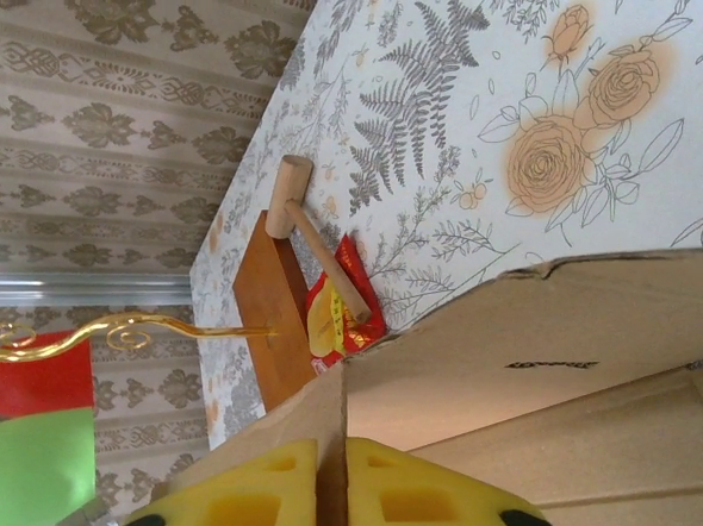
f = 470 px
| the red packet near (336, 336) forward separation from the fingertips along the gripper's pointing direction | 21 centimeters |
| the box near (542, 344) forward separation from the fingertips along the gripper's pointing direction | 3 centimeters |
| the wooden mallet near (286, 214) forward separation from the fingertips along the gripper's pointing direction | 33 centimeters |
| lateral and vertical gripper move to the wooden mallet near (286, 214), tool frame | 3 centimeters to the left, then 5 centimeters down |
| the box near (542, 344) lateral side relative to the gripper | right |
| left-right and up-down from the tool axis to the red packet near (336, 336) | 1 centimeter to the right, then 10 centimeters down |
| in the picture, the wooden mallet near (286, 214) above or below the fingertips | above |
